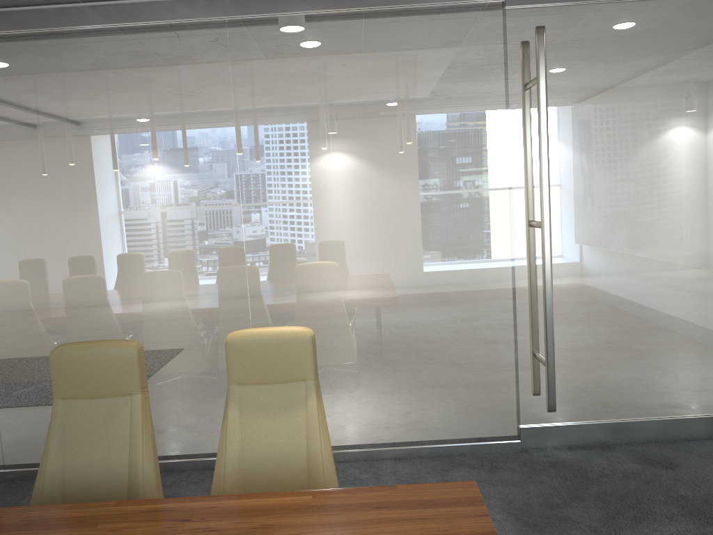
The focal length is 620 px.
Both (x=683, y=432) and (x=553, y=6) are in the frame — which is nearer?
(x=553, y=6)

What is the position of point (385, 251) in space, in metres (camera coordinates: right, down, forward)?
(0.22, -0.12, 4.60)

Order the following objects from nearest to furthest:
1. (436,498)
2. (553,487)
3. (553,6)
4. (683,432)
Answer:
(436,498) < (553,487) < (553,6) < (683,432)

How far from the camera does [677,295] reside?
465 centimetres

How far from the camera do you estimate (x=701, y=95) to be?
450 centimetres

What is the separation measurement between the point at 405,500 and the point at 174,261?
9.72 ft

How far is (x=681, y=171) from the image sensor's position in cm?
456

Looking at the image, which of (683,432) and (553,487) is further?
(683,432)

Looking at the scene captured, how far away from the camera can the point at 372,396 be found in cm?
471

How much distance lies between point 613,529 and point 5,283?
448 centimetres

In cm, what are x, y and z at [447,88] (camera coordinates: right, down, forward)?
(66, -129, 447)

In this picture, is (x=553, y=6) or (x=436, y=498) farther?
(x=553, y=6)

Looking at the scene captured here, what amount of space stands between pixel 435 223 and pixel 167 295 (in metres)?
2.08

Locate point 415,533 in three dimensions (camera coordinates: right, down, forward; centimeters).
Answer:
(19, 87, 201)

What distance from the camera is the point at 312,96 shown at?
14.7ft

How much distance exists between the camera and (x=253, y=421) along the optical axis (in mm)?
2922

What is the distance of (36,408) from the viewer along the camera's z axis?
15.5ft

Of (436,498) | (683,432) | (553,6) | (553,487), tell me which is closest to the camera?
(436,498)

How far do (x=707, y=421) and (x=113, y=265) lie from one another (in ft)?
15.3

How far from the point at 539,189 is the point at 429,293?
3.57 ft

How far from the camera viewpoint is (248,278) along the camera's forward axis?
4621mm

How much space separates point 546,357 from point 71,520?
330 centimetres

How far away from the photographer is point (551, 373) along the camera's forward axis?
449 cm
